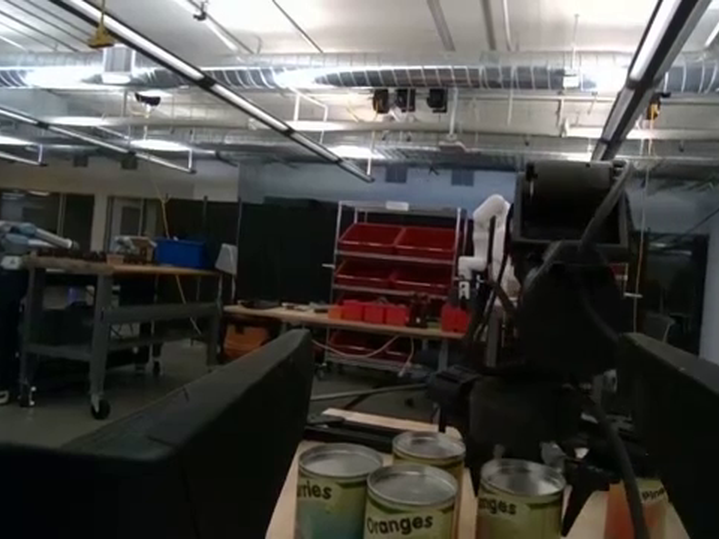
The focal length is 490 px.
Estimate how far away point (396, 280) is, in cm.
462.1
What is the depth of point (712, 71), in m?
3.199
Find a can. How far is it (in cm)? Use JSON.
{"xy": [522, 485], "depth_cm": 32.1}
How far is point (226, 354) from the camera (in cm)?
501.0
